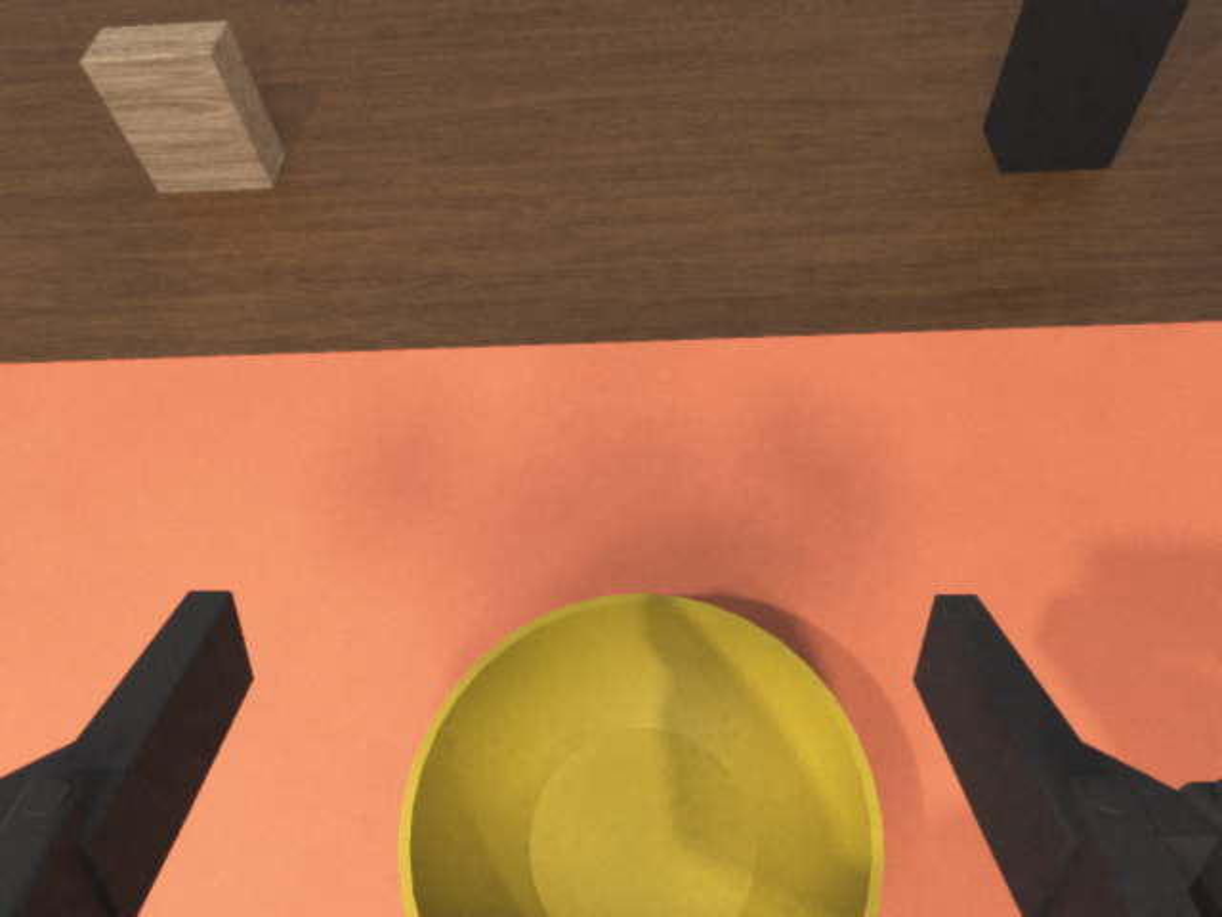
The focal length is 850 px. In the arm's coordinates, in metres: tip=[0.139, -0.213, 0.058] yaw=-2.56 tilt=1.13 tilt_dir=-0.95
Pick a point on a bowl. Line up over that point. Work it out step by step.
Bowl: at (640, 776)
Where the gripper would land if lowered vertically: (631, 834)
Gap right in the image ≈ 0.003 m
Gap up in the image ≈ 0.016 m
Image right, in the arm's axes = (cos(yaw), sin(yaw)) = (cos(-2.56), sin(-2.56)) = (-0.836, -0.549)
Image up, in the arm's axes = (-sin(yaw), cos(yaw)) = (0.549, -0.836)
Move = gap right × image right + gap up × image up = 0.003 × (-0.836, -0.549) + 0.016 × (0.549, -0.836) = (0.006, -0.015) m
Goal = tip + move = (0.139, -0.213) + (0.006, -0.015) = (0.145, -0.228) m
Length of the move = √(0.006² + (-0.015)²) = 0.016 m
Lined up already (within 0.02 m)? 0.016 < 0.02, so yes
